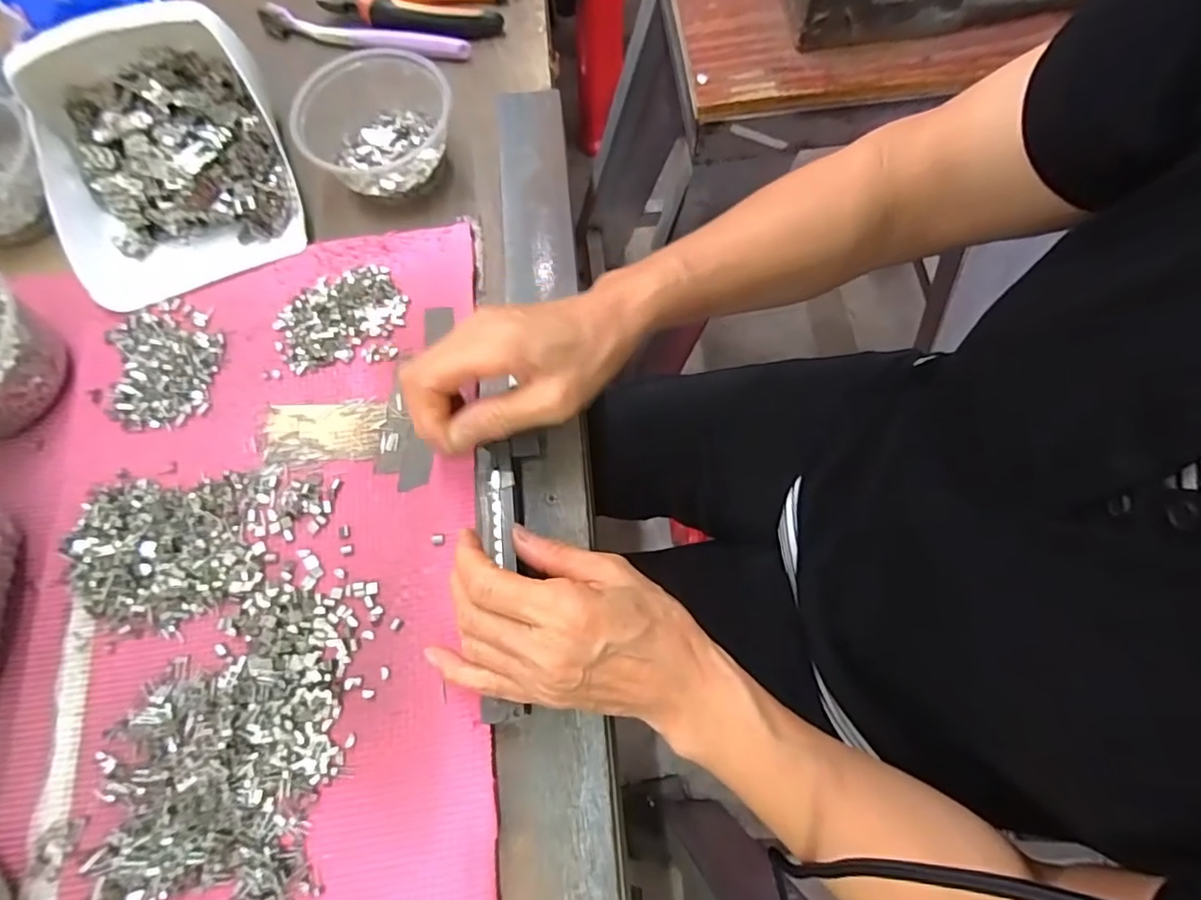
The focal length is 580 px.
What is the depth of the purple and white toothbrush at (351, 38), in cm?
46.7
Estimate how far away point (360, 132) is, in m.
0.38
